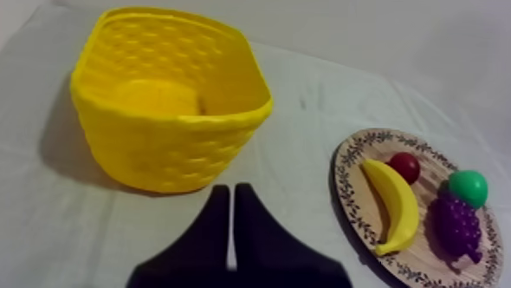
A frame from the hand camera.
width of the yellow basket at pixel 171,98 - 178 mm
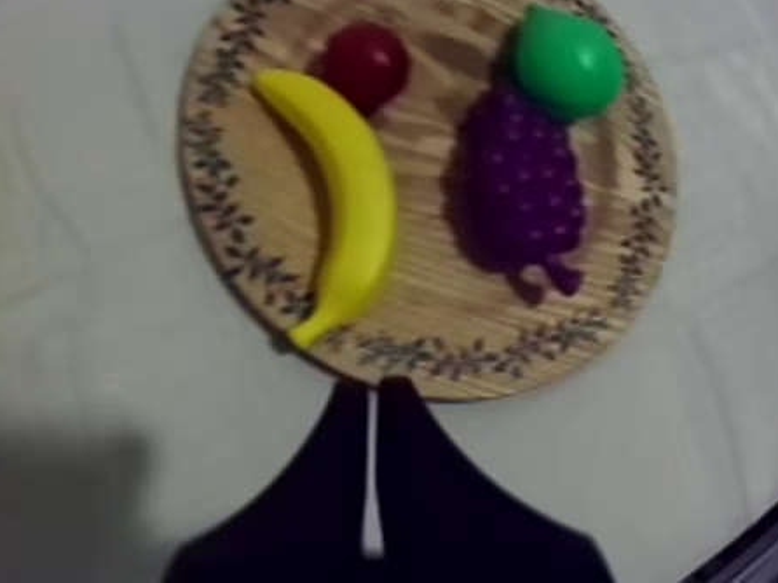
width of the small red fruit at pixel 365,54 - 48 mm
